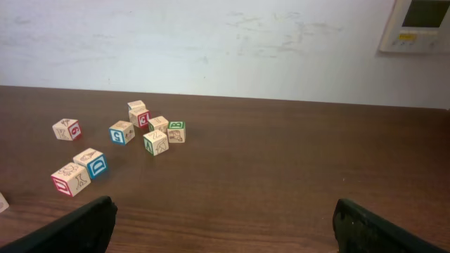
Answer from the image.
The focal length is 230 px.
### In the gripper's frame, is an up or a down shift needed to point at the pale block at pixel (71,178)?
down

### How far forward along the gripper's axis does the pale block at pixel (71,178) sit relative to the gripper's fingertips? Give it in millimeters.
170

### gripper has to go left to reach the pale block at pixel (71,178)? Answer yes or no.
yes

